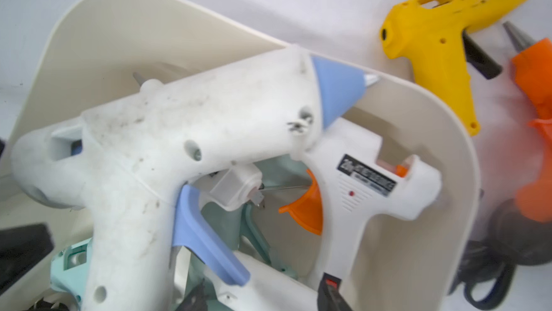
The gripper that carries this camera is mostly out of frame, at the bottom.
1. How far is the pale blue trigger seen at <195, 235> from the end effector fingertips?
4.1 centimeters
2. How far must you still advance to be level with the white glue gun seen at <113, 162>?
2.3 centimeters
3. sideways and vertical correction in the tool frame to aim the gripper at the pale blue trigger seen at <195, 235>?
left 3.3 centimeters / up 2.1 centimeters
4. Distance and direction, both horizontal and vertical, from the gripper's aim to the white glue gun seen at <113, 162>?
left 6.7 centimeters / up 5.2 centimeters
